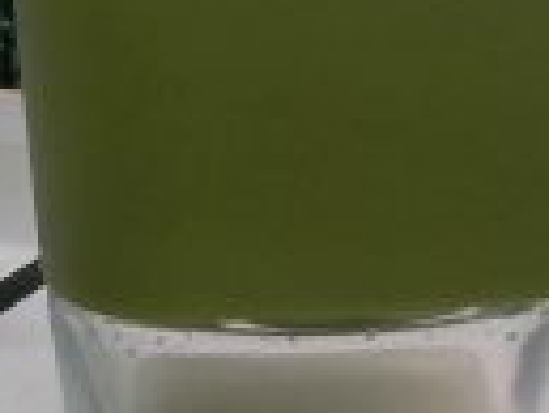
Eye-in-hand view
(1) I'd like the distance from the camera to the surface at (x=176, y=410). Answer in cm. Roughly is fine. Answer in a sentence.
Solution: The estimated depth of the surface at (x=176, y=410) from the camera is 9 cm.
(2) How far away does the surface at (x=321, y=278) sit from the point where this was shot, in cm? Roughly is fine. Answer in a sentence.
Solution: The surface at (x=321, y=278) has a depth from the camera of 8 cm.
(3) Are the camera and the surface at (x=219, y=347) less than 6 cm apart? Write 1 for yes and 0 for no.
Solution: 0
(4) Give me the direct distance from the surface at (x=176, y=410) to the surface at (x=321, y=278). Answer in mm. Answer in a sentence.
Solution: In the real scene, the surface at (x=176, y=410) and the surface at (x=321, y=278) are separated by 20 mm, point to point.
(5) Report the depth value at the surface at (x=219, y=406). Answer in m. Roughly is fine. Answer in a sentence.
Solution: The camera sees the surface at (x=219, y=406) at a depth of 0.08 m.
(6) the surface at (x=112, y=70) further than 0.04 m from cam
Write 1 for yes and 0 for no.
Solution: 1
